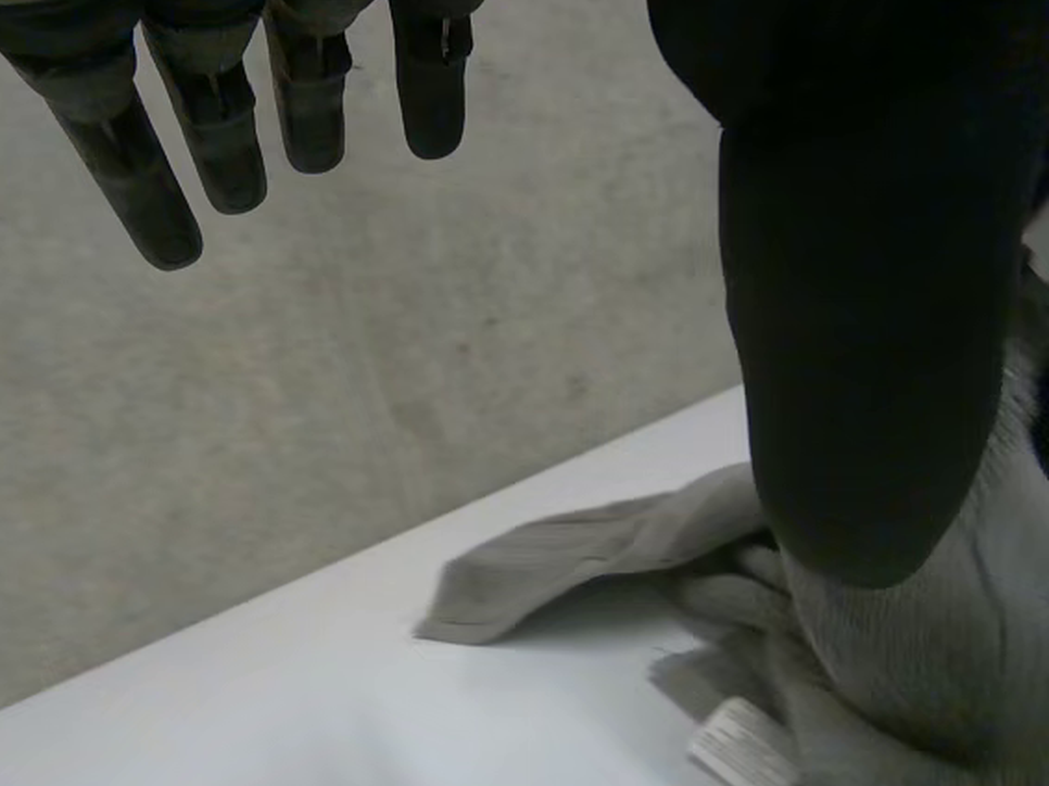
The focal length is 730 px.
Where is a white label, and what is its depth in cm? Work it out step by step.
Position in the image: (742, 751)
Opposite edges: (727, 785), (774, 721)
Apparent size = √((774 − 727)² + (785 − 721)²) = 79 px
True size ≈ 3.4 cm
Depth = focal length × true size ÷ apparent size = 730 × 3.4 ÷ 79 = 31.4 cm
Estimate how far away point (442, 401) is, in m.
0.719
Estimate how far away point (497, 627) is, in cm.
44.8
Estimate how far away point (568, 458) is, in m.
0.783
